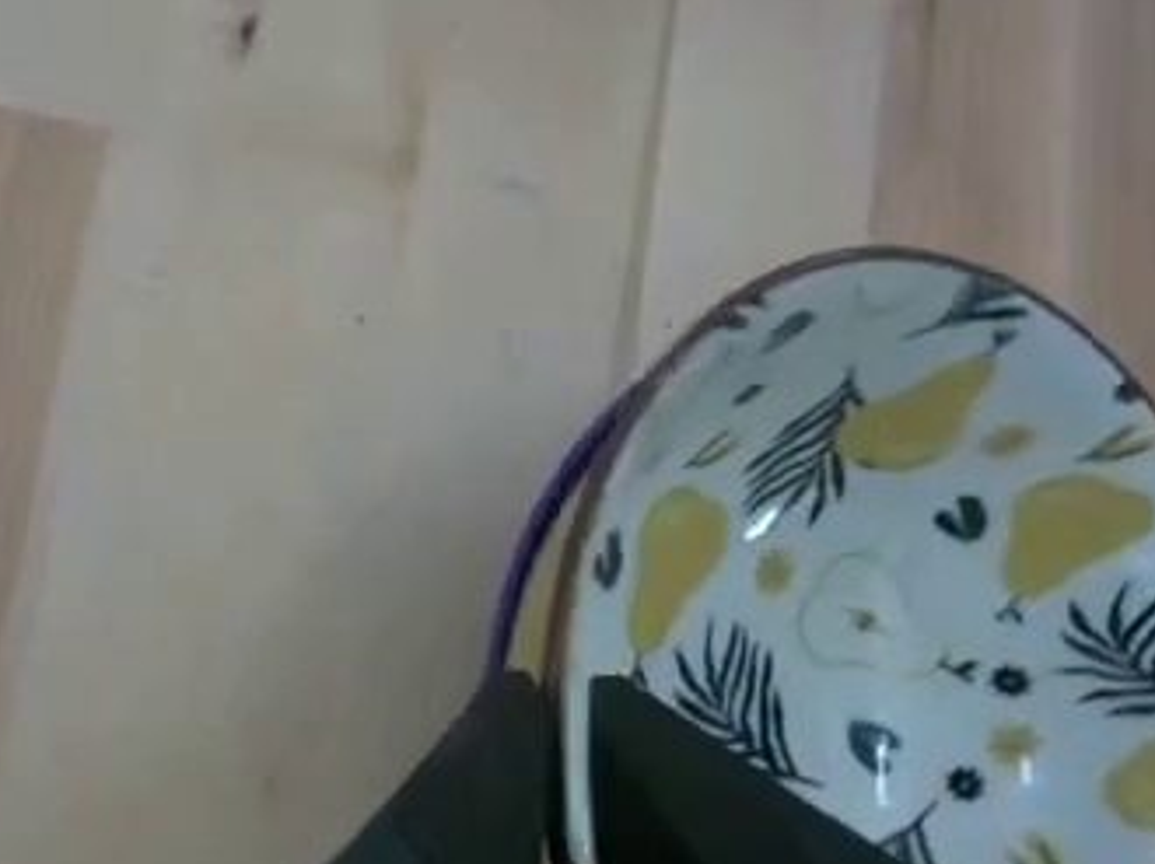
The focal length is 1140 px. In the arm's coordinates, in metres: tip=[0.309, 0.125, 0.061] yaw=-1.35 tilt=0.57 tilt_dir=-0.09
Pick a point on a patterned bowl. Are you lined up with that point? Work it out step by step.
Patterned bowl: pixel (904, 568)
Going straight down, the gripper lands at: (425, 716)
Gap right in the image ≈ 0.054 m
Gap up in the image ≈ 0.019 m
Image right, in the arm's axes = (cos(yaw), sin(yaw)) = (cos(-1.35), sin(-1.35)) = (0.219, -0.976)
Image up, in the arm's axes = (-sin(yaw), cos(yaw)) = (0.976, 0.219)
Move = gap right × image right + gap up × image up = 0.054 × (0.219, -0.976) + 0.019 × (0.976, 0.219) = (0.030, -0.049) m
Goal = tip + move = (0.309, 0.125) + (0.030, -0.049) = (0.339, 0.076) m
Distance to move = √(0.030² + (-0.049)²) = 0.057 m
Lined up (within 0.02 m)? 0.057 ≥ 0.02, so no
